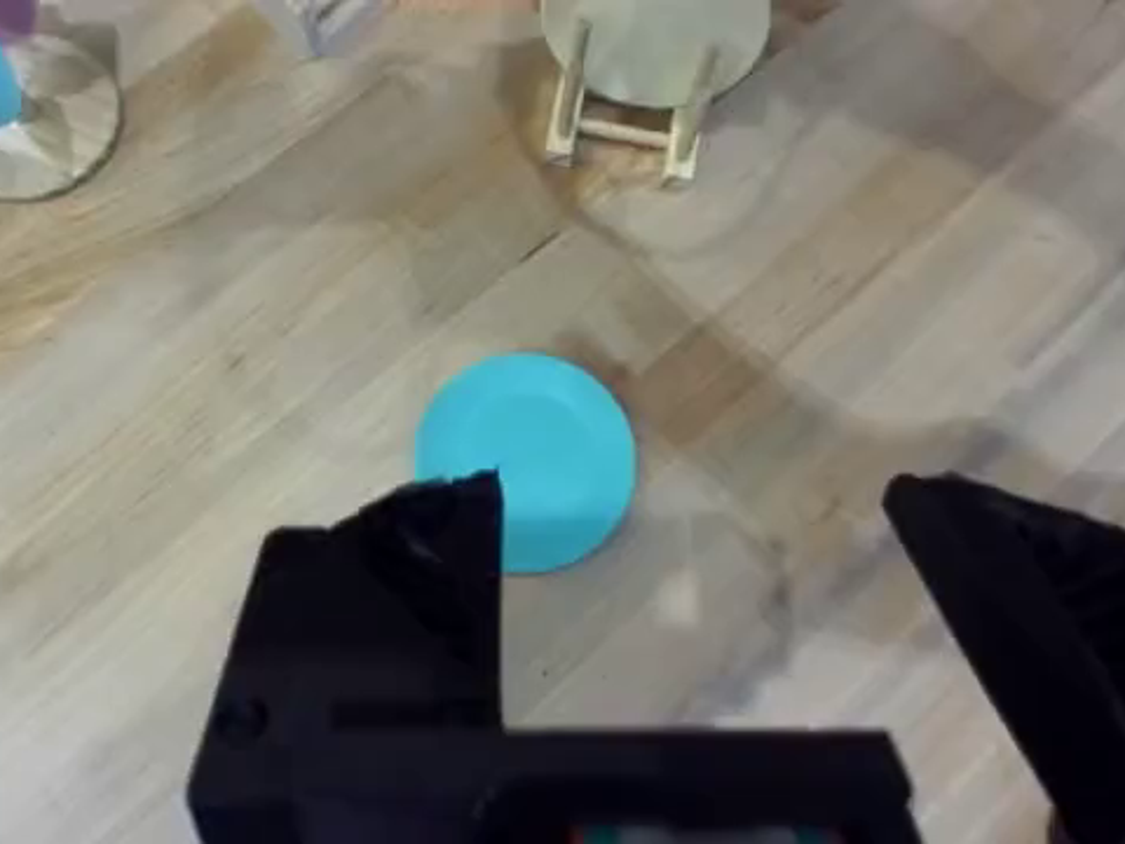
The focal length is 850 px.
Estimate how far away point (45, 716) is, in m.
0.418
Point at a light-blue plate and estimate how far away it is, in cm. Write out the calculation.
Pixel: (526, 420)
Edges: (459, 375), (607, 535)
Size in the image = √((607 − 459)² + (535 − 375)²) = 218 px
Real size ≈ 11.4 cm
Distance from the camera = focal length × real size / size in the image = 850 × 11.4 / 218 = 44.4 cm
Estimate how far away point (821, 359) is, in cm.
46.6
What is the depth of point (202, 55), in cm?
49.7
